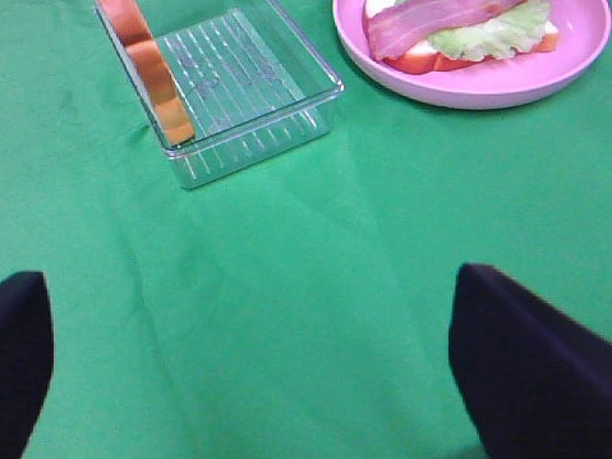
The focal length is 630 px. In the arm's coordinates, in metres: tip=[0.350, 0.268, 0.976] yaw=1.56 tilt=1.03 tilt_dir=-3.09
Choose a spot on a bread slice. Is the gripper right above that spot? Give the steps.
Bread slice: pixel (130, 40)
Where the gripper would land: below the image
Offset right in the image ≈ -0.084 m
Offset up in the image ≈ 0.247 m
Image right, in the arm's axes = (cos(yaw), sin(yaw)) = (cos(1.56), sin(1.56)) = (0.011, 1.000)
Image up, in the arm's axes = (-sin(yaw), cos(yaw)) = (-1.000, 0.011)
Move = offset right × image right + offset up × image up = -0.084 × (0.011, 1.000) + 0.247 × (-1.000, 0.011) = (-0.248, -0.081) m
New position = tip + move = (0.350, 0.268) + (-0.248, -0.081) = (0.102, 0.187) m
Distance to move = √((-0.248)² + (-0.081)²) = 0.261 m
Lined up (within 0.02 m)? 0.261 ≥ 0.02, so no
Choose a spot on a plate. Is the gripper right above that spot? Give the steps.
Plate: pixel (584, 60)
Where the gripper would land: below the image
Offset right in the image ≈ 0.230 m
Offset up in the image ≈ 0.286 m
Image right, in the arm's axes = (cos(yaw), sin(yaw)) = (cos(1.56), sin(1.56)) = (0.011, 1.000)
Image up, in the arm's axes = (-sin(yaw), cos(yaw)) = (-1.000, 0.011)
Move = offset right × image right + offset up × image up = 0.230 × (0.011, 1.000) + 0.286 × (-1.000, 0.011) = (-0.283, 0.233) m
New position = tip + move = (0.350, 0.268) + (-0.283, 0.233) = (0.067, 0.501) m
Distance to move = √((-0.283)² + 0.233²) = 0.367 m
Lined up (within 0.02 m)? 0.367 ≥ 0.02, so no
